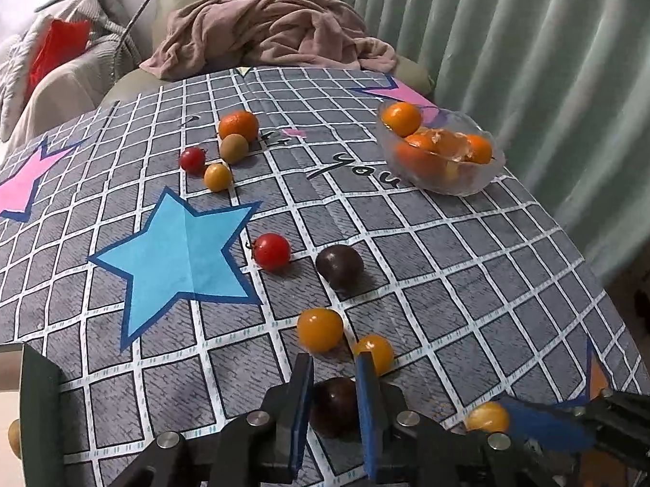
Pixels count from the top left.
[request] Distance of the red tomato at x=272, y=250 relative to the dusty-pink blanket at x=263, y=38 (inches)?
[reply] 31.6 inches
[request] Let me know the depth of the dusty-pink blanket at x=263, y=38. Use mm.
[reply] 588 millimeters
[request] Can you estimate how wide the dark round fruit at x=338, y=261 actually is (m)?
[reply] 0.023 meters
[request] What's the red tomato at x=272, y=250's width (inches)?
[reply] 0.9 inches
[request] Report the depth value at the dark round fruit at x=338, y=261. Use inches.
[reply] 6.3 inches
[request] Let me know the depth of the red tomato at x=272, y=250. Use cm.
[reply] 16.5 centimeters
